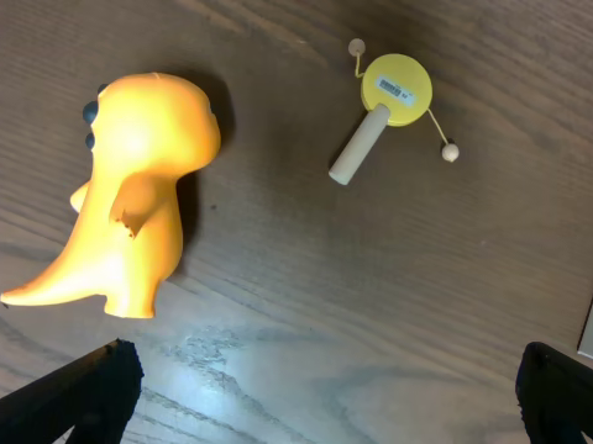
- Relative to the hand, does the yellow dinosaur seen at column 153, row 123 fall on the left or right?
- Going by the photo, left.
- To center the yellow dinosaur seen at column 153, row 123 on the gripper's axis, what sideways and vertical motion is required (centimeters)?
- You'd move 9.0 centimeters to the left and 2.6 centimeters up.
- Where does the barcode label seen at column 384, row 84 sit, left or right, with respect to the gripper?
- From what I can see, right.
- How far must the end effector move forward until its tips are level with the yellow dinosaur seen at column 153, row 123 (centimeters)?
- Roughly 14.3 centimeters.
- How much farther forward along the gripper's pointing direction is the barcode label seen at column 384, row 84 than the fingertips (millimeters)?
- It's 217 millimeters.
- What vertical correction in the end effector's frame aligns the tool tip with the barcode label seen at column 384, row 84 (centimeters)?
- The TCP, moving up or down in the gripper's own frame to center on the barcode label seen at column 384, row 84, needs to go 3.7 centimeters up.
